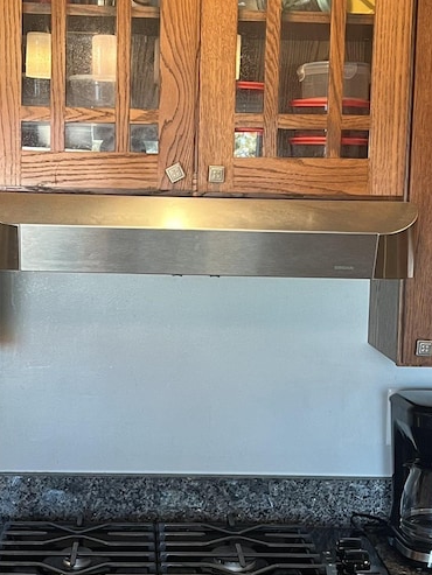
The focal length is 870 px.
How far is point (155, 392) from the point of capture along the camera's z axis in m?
2.06

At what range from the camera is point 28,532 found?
1898 mm

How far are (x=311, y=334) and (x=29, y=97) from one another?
0.86 metres

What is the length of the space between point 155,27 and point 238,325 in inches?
28.9

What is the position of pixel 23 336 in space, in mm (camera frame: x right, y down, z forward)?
(-447, 114, 2016)

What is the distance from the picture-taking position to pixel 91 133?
1.66 metres

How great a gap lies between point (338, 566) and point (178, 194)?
32.9 inches

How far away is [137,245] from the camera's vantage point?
1.57 metres

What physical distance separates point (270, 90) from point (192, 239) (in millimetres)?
339

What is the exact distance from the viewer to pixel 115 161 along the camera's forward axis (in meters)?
1.66

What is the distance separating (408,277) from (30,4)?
2.91 feet

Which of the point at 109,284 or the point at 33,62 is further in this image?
the point at 109,284

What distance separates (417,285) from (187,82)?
60 cm

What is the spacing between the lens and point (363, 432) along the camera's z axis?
82.6 inches

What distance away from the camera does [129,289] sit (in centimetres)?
203

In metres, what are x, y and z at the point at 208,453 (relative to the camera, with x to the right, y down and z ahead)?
(-0.02, 0.39, 2.08)

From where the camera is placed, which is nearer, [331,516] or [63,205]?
[63,205]

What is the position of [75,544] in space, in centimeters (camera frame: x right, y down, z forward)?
(-30, 54, 185)

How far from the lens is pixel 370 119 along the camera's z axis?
169 cm

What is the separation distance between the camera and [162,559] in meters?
1.82

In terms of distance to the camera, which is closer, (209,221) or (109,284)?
(209,221)
